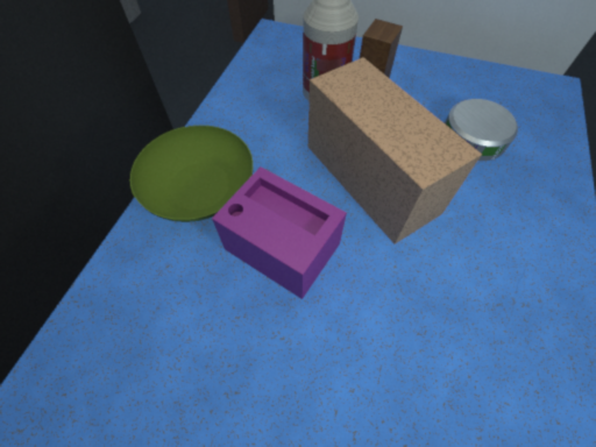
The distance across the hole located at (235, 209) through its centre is 15 mm.
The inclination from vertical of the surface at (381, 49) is 0 degrees.
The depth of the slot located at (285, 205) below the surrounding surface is 13 mm.
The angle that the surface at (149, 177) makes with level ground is 41 degrees.
